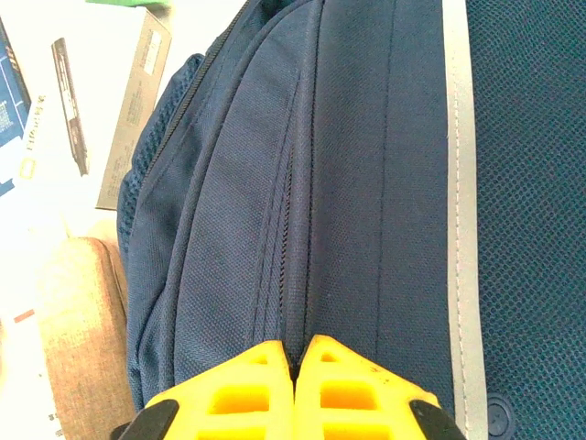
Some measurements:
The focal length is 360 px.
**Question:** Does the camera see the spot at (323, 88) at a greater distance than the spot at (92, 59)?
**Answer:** no

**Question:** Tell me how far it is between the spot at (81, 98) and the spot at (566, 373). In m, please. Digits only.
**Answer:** 0.319

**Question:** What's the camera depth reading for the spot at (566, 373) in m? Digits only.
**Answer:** 0.115

